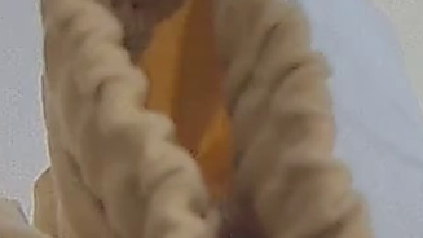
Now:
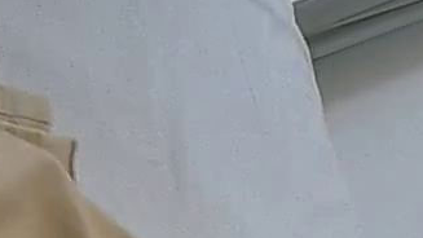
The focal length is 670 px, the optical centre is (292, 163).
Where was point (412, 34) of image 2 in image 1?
out of view
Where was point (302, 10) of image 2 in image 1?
out of view
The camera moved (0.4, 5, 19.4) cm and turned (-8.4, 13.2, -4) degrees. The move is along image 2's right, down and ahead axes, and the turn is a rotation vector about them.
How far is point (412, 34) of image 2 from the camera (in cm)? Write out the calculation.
Same point in image 1: out of view, so can't triangulate
Depth by eye ≈ 203.8 cm
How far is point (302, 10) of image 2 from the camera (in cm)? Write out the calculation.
Same point in image 1: out of view, so can't triangulate
Depth by eye ≈ 195.3 cm
